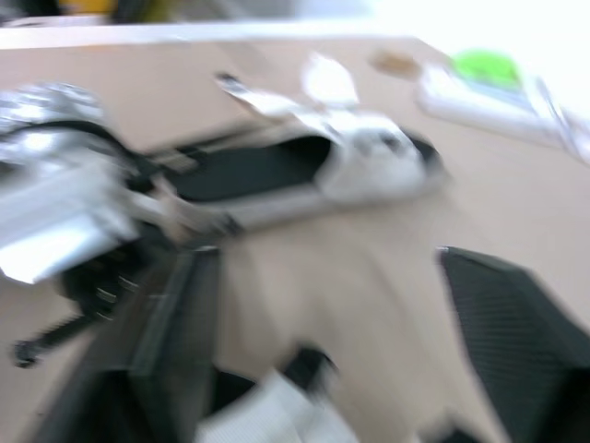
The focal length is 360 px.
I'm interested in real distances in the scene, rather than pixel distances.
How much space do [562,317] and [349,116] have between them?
0.247 metres

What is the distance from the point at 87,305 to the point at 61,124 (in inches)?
3.69

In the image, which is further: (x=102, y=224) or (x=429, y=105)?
(x=429, y=105)

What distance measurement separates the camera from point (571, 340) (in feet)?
0.199

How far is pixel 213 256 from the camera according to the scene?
3.66 inches

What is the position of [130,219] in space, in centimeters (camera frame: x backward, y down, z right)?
(-12.8, -0.2, -5.9)

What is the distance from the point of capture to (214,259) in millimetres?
93

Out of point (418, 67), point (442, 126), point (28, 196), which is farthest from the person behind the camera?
point (418, 67)

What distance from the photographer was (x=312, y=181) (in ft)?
0.887

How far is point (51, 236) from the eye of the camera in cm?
11.2

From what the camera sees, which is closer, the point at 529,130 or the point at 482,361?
the point at 482,361

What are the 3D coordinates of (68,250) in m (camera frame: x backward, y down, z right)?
(-0.116, 0.008, -0.074)

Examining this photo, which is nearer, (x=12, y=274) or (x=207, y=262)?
(x=207, y=262)

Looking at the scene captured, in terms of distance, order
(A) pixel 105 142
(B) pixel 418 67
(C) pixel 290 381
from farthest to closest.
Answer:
(B) pixel 418 67
(A) pixel 105 142
(C) pixel 290 381

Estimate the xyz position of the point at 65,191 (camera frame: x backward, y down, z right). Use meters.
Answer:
(-0.114, -0.011, -0.074)

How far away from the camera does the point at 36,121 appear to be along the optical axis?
0.176m

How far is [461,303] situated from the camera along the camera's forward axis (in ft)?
0.305

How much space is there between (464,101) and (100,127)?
17.54 inches

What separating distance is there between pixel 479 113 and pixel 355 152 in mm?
298

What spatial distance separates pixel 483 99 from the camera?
48.0 centimetres

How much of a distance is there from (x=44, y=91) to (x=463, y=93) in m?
0.479

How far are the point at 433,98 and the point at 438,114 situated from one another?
0.078ft

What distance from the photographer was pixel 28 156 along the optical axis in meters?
0.169
